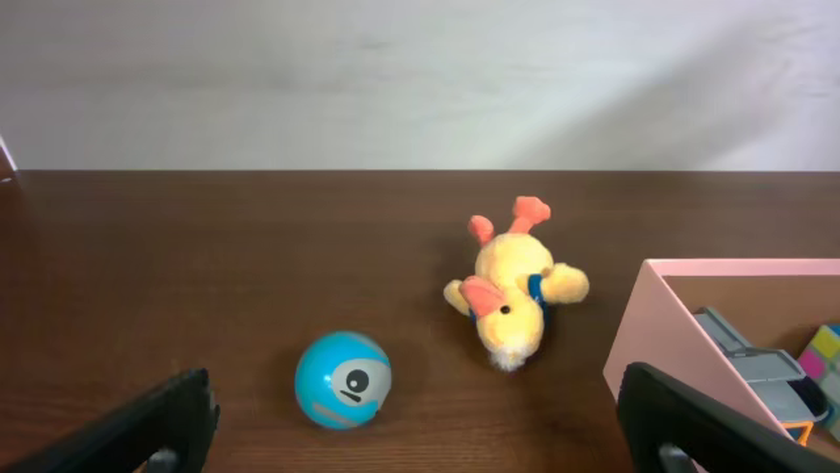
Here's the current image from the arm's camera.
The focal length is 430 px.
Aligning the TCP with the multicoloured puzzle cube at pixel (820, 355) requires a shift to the right.
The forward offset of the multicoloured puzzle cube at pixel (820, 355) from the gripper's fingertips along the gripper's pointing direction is 5.8 inches.
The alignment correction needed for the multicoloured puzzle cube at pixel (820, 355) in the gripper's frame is 10.4 inches right and 4.7 inches down.
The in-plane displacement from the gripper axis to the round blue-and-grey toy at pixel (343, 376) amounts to 1.7 inches left and 4.2 inches down.
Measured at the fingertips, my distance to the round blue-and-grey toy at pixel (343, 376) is 6.3 inches.
